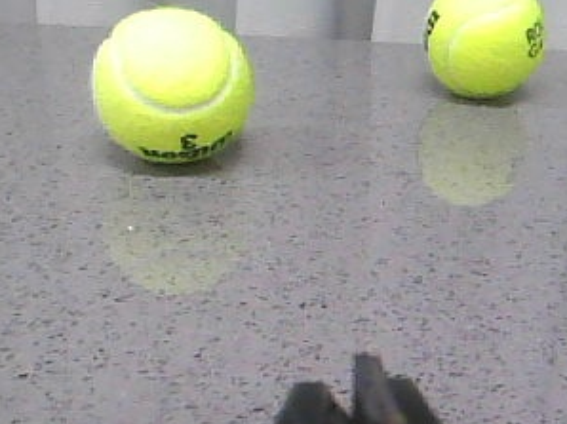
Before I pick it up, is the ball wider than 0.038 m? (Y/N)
Y.
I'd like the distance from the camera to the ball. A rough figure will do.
Around 0.37 m.
